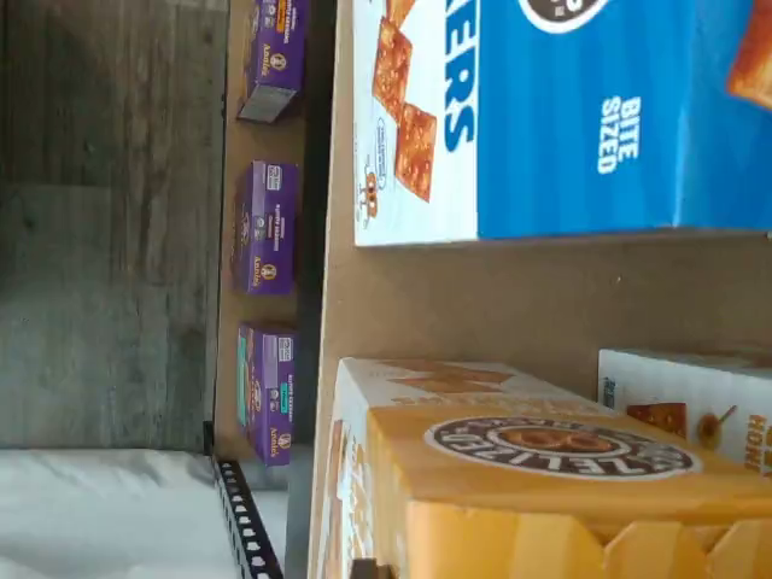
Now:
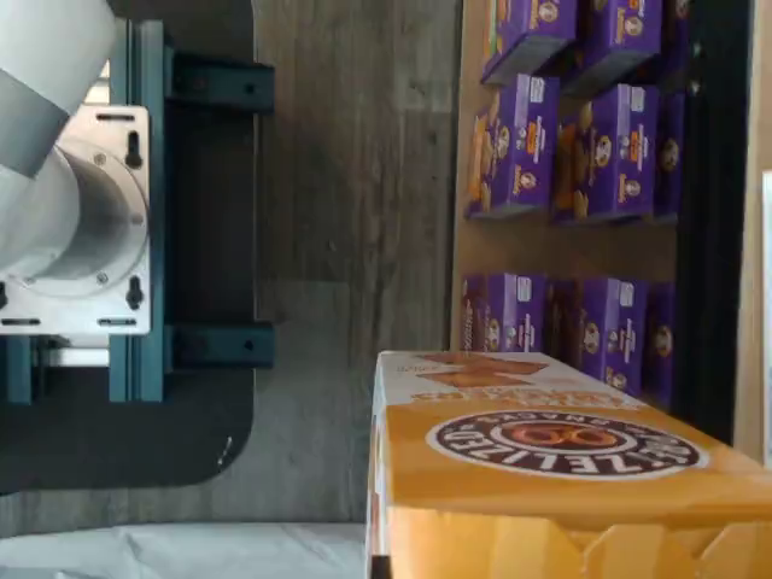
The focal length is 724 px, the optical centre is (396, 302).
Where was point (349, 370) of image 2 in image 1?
[111, 285]
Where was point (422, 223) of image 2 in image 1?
[196, 129]
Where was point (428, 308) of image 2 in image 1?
[203, 220]
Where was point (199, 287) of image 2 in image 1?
out of view
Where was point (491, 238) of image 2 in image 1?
[265, 143]
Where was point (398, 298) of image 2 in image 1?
[169, 209]
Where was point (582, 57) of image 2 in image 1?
out of view
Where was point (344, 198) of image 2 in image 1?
[105, 95]
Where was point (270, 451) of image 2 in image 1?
[17, 373]
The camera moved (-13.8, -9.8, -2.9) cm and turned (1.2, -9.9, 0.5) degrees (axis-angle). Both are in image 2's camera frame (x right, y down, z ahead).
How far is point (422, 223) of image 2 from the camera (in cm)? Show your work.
In image 1: (196, 129)
Lens distortion: small
Corrected for the turn = (196, 129) rotated by (-1.2, 9.9, -0.5) degrees = (325, 151)
Parallax in x = 325 − 422 = -97 px
Pixels from centre = 325 − 396 = -71 px
Depth = (focal length × move right − pixels from centre × move ahead) / parallax = (724 × (-13.8) − (-71) × (-2.9)) / (-97) = (-9991.2 − 205.9) / (-97) = -10197.1 / (-97) = 105.1 cm
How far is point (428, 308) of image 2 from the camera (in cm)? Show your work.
In image 1: (203, 220)
Lens distortion: small
Corrected for the turn = (203, 220) rotated by (-1.2, 9.9, -0.5) degrees = (332, 239)
Parallax in x = 332 − 428 = -96 px
Pixels from centre = 332 − 396 = -64 px
Depth = (focal length × move right − pixels from centre × move ahead) / parallax = (724 × (-13.8) − (-64) × (-2.9)) / (-96) = (-9991.2 − 185.6) / (-96) = -10176.8 / (-96) = 106.0 cm
